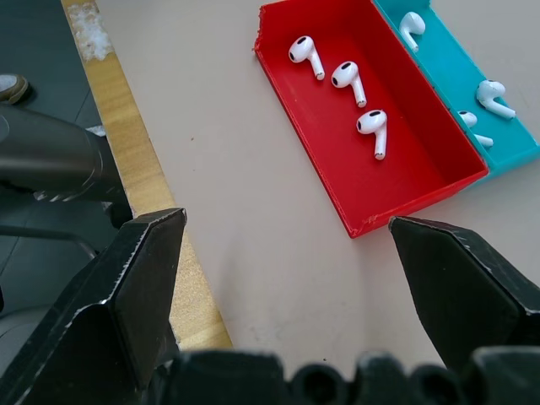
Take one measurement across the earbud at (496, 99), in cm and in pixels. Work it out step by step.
True size ≈ 1.8 cm
Edge pixels: (491, 111), (504, 86)
Size in pixels = √((504 − 491)² + (111 − 86)²) = 28 px
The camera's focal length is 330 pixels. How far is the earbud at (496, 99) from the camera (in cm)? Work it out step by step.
Distance = focal length × true size ÷ size in pixels = 330 × 1.8 ÷ 28 = 21.2 cm
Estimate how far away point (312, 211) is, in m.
0.188
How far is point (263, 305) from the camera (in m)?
0.168
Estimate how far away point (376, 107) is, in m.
0.216
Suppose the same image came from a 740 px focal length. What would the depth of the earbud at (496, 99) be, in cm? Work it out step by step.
Distance = focal length × true size ÷ size in pixels = 740 × 1.8 ÷ 28 = 47.6 cm
